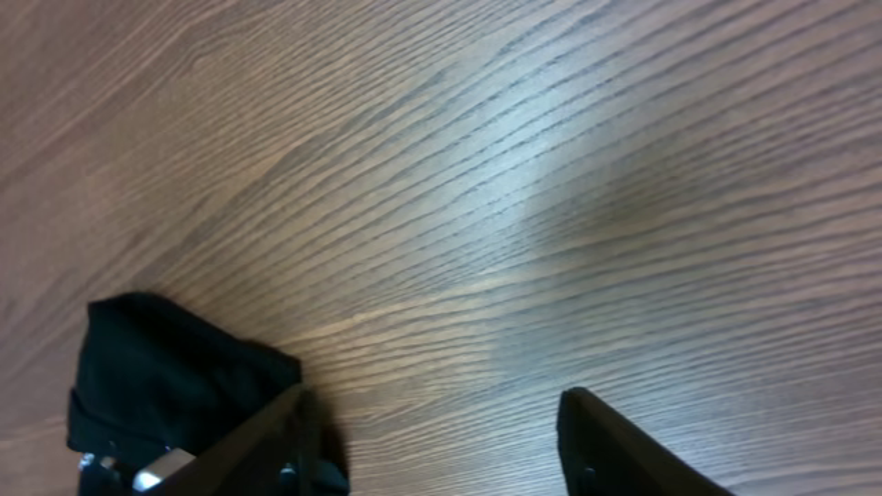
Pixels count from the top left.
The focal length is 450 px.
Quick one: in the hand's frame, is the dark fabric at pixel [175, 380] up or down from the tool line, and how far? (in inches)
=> down 6.1 in
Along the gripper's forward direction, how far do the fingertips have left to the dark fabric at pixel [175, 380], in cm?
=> approximately 18.4 cm
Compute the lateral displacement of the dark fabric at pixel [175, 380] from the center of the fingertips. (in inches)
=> left 7.7 in
